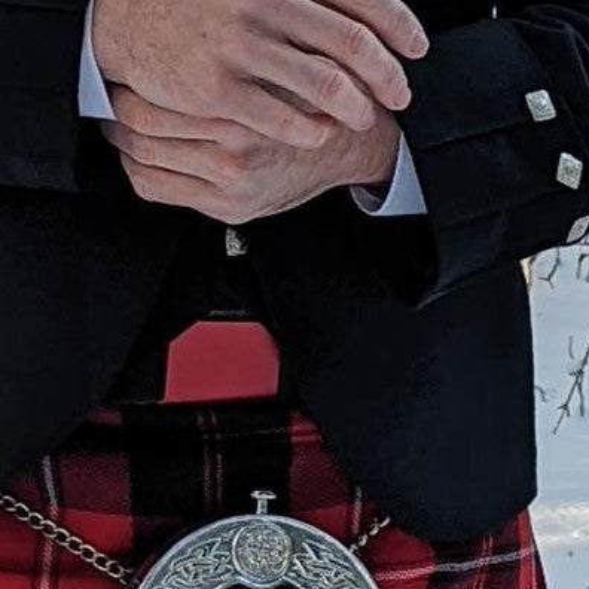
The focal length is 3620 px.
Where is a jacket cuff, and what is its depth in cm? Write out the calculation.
Pixel: (488, 159)
Opposite edges: (476, 272), (496, 18)
Apparent span = sqrt((496 - 476)^2 + (272 - 18)^2) = 255 px
Physical span ≈ 12.7 cm
Depth = focal length * physical span / apparent span = 3620 * 12.7 / 255 = 180.3 cm
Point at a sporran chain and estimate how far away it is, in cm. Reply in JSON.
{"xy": [107, 558], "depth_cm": 186.4}
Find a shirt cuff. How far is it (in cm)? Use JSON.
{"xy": [91, 75], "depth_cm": 173.5}
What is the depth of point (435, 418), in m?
1.886
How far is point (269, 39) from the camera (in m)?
1.668
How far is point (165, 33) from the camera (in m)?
1.690
